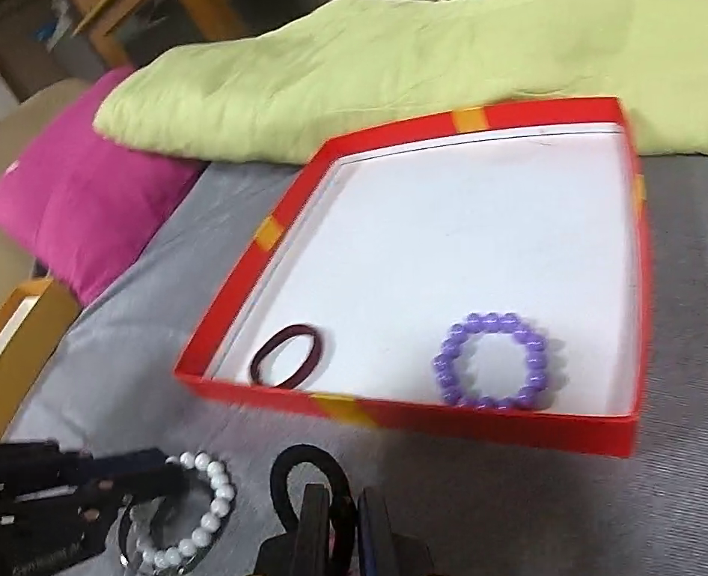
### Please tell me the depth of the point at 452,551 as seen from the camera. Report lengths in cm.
15.1 cm

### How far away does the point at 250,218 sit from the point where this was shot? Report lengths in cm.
44.3 cm

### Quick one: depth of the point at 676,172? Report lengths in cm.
26.0 cm

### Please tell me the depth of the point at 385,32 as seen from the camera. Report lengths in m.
0.432 m

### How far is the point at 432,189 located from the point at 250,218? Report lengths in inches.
7.5 in

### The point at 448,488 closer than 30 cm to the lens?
Yes

